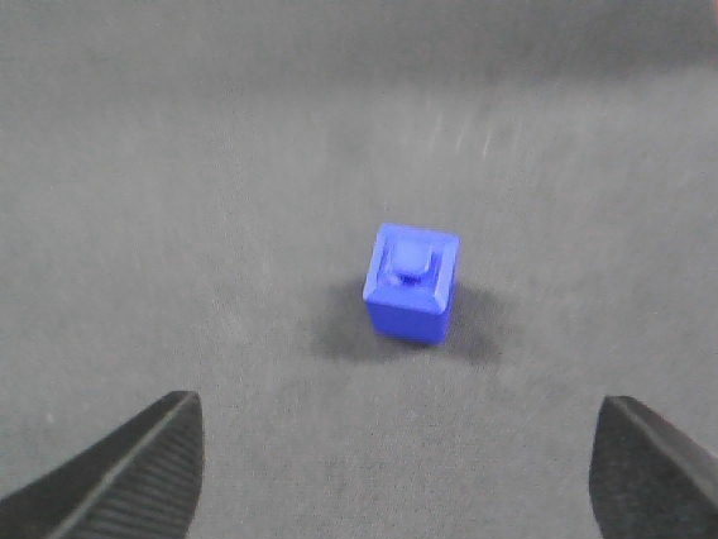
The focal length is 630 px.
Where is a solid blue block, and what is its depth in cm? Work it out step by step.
Location: (408, 291)
Edge pixels: (367, 276), (453, 291)
Span in the image = √((453 - 367)² + (291 - 276)²) = 87 px
Real span ≈ 4.7 cm
Depth = focal length · real span / span in the image = 630 · 4.7 / 87 = 34.0 cm
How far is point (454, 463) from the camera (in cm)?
37.1
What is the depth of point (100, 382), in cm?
40.2
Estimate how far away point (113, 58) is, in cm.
48.8
